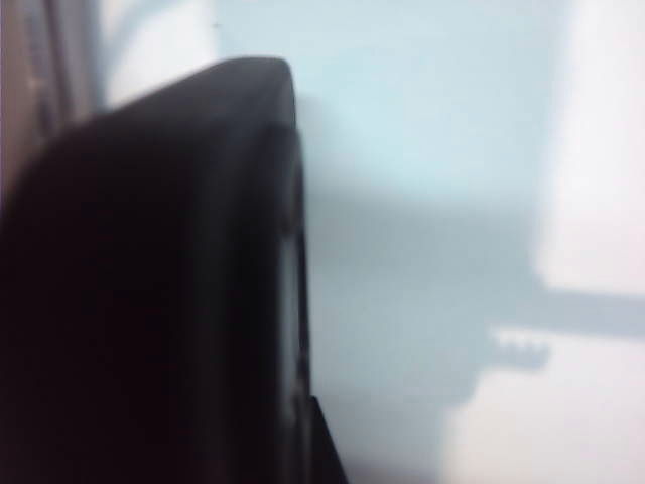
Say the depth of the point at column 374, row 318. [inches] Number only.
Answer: 5.1
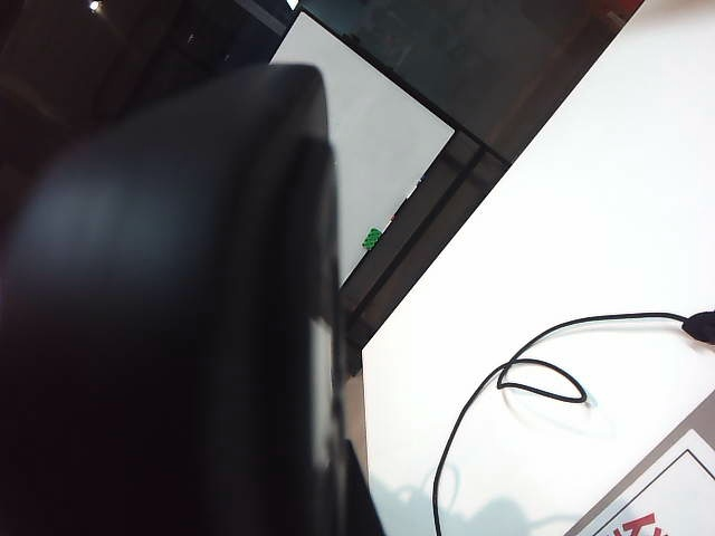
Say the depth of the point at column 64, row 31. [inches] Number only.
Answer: 113.3
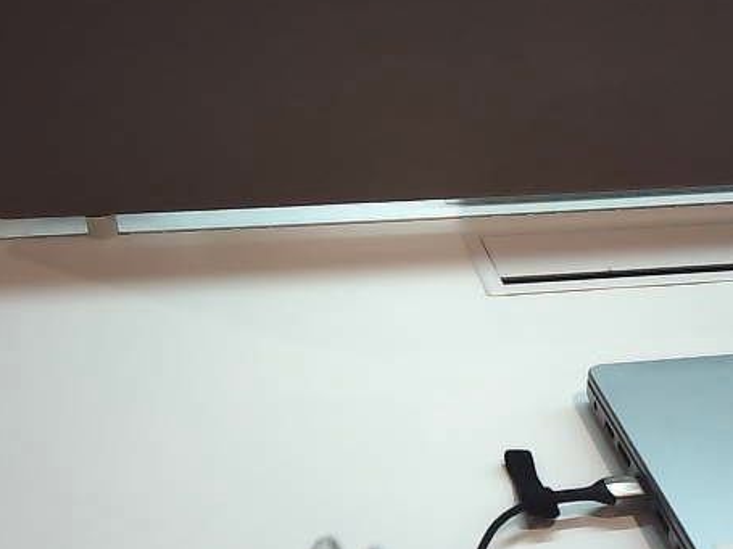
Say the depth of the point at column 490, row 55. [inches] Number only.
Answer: 22.5
